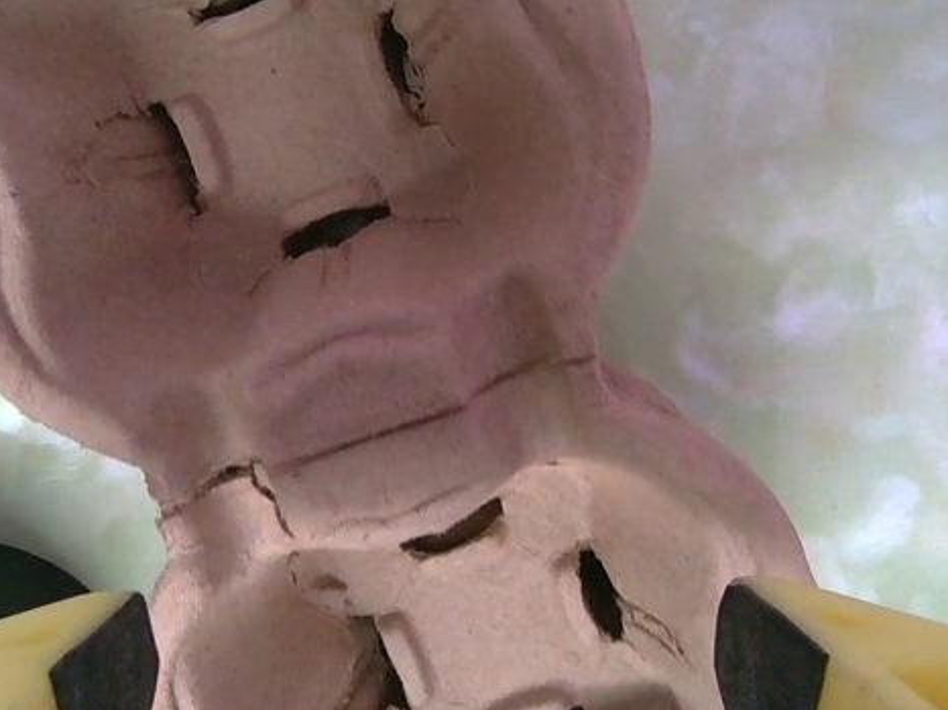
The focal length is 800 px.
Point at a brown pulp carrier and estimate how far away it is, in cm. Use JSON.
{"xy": [375, 228], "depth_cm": 14.7}
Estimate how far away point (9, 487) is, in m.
0.213
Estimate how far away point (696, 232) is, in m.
0.195
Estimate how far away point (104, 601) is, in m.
0.085
